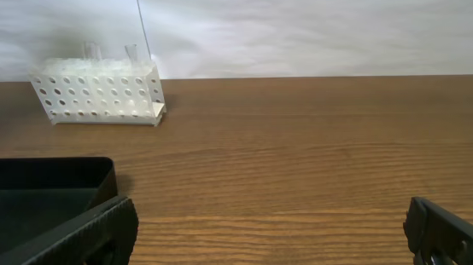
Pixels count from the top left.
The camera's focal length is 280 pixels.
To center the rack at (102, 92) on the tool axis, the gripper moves 27.0 cm to the left and 8.4 cm down.
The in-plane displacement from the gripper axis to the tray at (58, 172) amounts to 25.5 cm to the left and 12.9 cm down.
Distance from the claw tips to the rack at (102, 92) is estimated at 43.6 cm.
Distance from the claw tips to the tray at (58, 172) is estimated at 34.1 cm.
